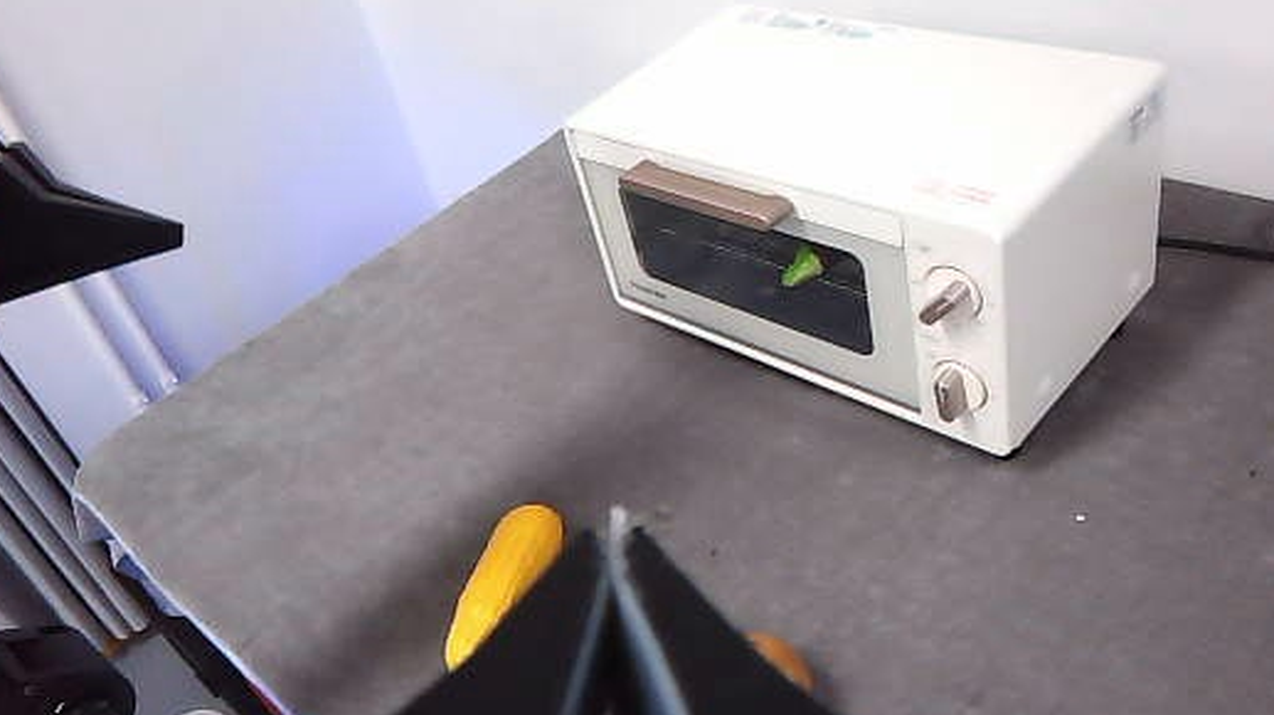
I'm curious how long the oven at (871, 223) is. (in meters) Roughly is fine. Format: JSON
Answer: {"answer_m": 0.42}
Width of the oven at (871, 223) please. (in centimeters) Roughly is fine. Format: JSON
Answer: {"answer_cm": 27}
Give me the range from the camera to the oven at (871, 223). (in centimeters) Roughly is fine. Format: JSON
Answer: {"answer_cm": 67}
